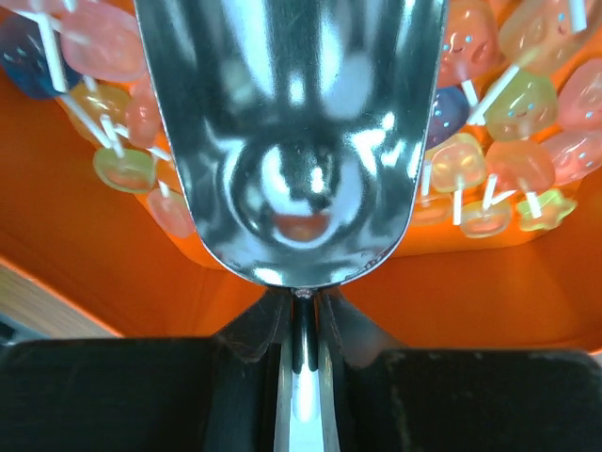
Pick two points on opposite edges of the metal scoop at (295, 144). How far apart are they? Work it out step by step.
Actual size: about 5.7 cm
Edges: (170, 144), (423, 144)
Size in pixels = 423 - 170 = 253 px
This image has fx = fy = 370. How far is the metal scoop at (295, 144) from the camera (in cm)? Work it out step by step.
Depth = focal length * actual size / size in pixels = 370 * 5.7 / 253 = 8.3 cm
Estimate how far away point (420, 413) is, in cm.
3.1
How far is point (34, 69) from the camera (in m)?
0.102
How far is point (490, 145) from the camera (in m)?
0.129
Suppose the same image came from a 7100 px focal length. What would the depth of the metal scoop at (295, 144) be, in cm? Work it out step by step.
Depth = focal length * actual size / size in pixels = 7100 * 5.7 / 253 = 160.0 cm
